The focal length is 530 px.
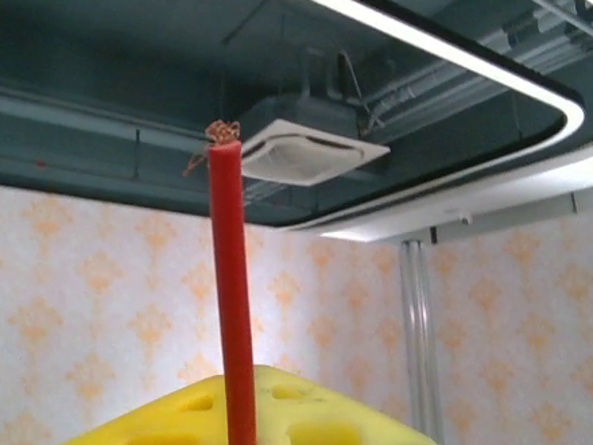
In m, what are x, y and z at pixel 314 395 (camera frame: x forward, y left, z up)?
(0.082, -0.003, -0.026)

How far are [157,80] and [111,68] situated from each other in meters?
0.318

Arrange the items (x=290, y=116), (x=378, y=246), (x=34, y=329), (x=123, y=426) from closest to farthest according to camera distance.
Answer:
1. (x=123, y=426)
2. (x=34, y=329)
3. (x=378, y=246)
4. (x=290, y=116)

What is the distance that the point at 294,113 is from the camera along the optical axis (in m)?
3.249

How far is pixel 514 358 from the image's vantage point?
82.8 cm

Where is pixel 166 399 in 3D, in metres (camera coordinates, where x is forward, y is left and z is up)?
(0.080, 0.020, -0.027)

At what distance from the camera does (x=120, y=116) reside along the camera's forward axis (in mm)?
3315

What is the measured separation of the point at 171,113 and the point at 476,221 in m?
2.534

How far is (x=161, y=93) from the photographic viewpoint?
3493 mm

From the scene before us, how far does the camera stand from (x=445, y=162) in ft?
11.970

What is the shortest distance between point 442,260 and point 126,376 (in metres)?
0.562

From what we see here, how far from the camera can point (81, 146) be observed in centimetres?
344.1

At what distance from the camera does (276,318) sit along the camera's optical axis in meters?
0.791

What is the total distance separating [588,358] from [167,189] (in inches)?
130.95

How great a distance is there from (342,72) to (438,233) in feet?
6.310

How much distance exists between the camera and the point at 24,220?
0.596m

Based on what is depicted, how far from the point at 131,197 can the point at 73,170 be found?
0.437 meters

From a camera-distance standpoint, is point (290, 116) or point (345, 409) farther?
point (290, 116)

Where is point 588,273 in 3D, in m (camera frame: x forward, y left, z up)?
(0.754, -0.391, -0.067)

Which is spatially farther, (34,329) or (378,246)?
(378,246)

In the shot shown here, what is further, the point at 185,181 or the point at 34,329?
the point at 185,181

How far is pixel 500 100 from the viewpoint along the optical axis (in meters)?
3.383

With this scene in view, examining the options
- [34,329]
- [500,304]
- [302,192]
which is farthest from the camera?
[302,192]
